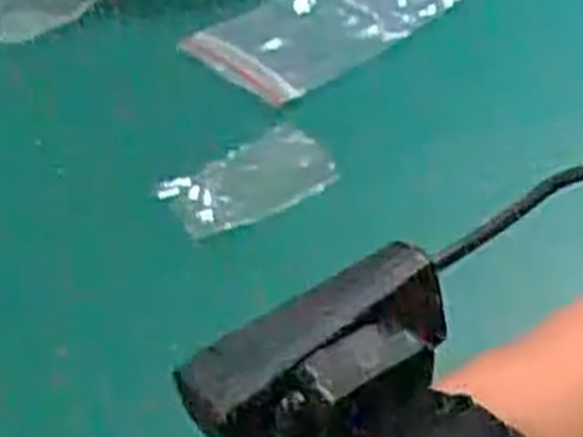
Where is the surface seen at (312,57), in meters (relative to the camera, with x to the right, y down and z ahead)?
(0.009, -0.072, 0.487)

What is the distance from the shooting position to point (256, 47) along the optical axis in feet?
1.639

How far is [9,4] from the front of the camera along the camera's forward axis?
526 millimetres

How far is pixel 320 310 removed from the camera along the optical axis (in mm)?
283

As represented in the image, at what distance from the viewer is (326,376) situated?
0.261 m

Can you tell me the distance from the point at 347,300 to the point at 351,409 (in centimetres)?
3.5

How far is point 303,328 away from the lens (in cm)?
28.2

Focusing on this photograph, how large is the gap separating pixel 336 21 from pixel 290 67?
3.9 centimetres

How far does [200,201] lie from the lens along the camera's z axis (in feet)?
1.403

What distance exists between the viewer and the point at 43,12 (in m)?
0.525

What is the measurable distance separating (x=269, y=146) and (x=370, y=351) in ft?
0.616

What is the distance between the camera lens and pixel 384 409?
25.6cm

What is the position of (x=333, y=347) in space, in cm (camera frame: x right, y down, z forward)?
(1.0, 3.1, 26.6)

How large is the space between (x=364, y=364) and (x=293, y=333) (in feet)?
0.086

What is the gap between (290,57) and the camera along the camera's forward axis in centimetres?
49.0

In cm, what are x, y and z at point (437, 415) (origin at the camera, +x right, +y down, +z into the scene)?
(3.3, 4.5, 25.0)
